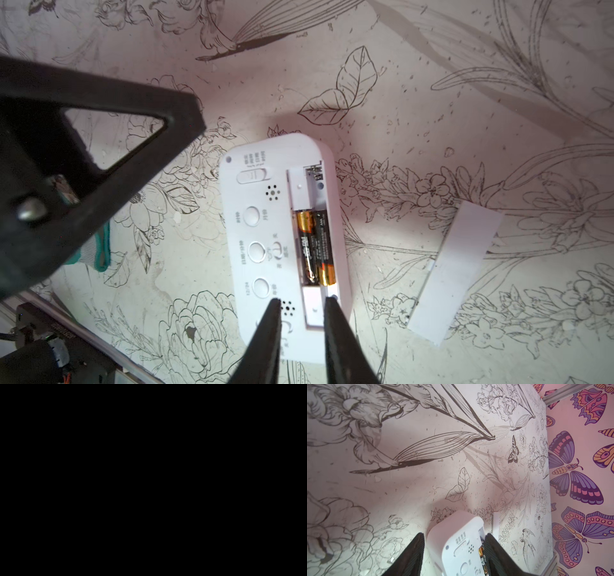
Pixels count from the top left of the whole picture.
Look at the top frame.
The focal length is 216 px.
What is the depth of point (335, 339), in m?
0.071
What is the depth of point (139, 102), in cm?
8.4
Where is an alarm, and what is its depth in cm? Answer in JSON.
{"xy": [286, 239], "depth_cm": 13.8}
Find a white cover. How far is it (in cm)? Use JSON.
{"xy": [455, 273], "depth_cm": 14.7}
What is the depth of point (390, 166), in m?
0.159
